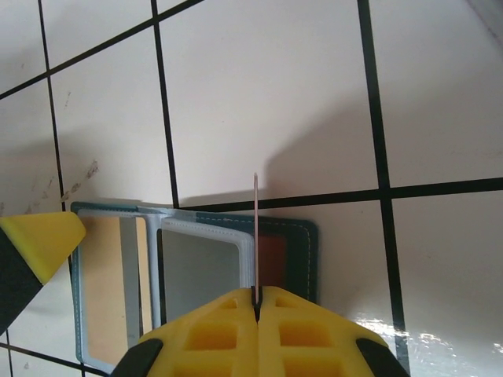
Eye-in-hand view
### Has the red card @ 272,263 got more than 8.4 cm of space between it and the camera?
yes

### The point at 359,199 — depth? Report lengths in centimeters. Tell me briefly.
The range from the camera to the point at 359,199 is 11.7 cm.

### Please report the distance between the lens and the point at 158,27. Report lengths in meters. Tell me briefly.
The point at 158,27 lies at roughly 0.159 m from the camera.

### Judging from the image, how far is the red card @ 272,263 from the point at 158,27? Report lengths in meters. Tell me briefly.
Measured point to point, the red card @ 272,263 and the point at 158,27 are 0.132 m apart.

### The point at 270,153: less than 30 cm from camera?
yes

